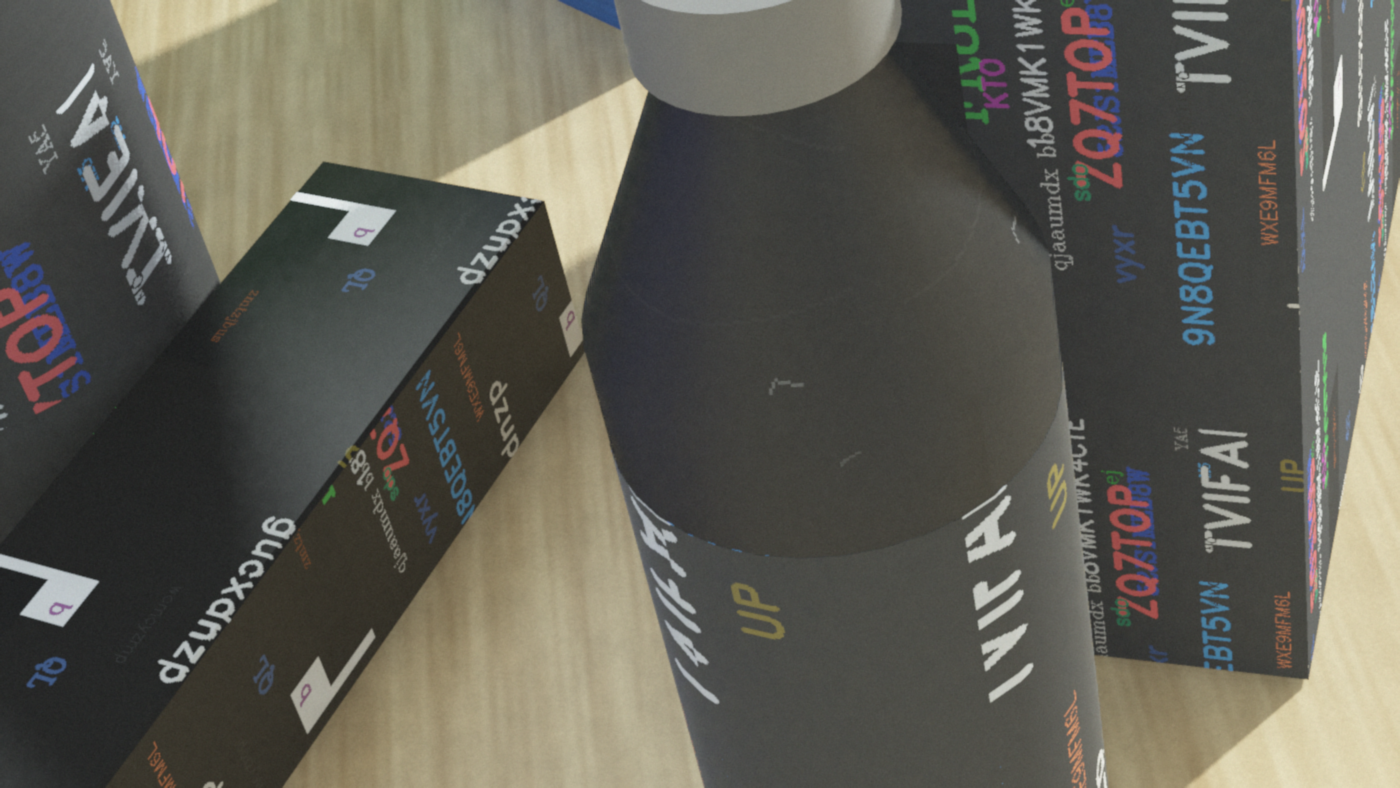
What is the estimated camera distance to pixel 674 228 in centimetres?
28.6

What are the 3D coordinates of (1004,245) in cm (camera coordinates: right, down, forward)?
(3.4, -1.7, 29.5)

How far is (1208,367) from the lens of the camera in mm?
360

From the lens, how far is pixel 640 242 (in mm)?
292

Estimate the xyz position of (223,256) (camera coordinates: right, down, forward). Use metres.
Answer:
(-0.095, -0.027, 0.525)

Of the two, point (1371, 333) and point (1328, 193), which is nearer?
point (1328, 193)

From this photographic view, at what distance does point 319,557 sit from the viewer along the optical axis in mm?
416

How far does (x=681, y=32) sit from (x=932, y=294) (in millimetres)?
42

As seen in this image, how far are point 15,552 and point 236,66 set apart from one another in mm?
185

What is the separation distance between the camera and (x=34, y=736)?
386mm

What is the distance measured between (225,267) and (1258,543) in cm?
22.9

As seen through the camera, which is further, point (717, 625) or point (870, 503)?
point (717, 625)

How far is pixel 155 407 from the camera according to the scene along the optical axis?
436 mm

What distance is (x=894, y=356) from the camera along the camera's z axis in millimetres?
286

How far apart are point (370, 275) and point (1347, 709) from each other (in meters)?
0.177

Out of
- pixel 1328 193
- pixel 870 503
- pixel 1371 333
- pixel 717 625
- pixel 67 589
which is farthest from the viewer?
pixel 1371 333

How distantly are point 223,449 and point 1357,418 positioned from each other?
187 millimetres

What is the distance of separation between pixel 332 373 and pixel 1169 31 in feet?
0.549

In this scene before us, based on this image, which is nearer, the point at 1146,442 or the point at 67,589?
the point at 1146,442

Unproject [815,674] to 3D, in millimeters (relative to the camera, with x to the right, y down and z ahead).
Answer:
(14, 34, 315)

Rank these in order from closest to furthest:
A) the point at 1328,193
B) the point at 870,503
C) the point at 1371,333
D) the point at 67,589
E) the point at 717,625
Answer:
1. the point at 870,503
2. the point at 717,625
3. the point at 1328,193
4. the point at 67,589
5. the point at 1371,333

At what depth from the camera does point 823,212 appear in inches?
11.04

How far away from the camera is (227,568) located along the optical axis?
40.5cm
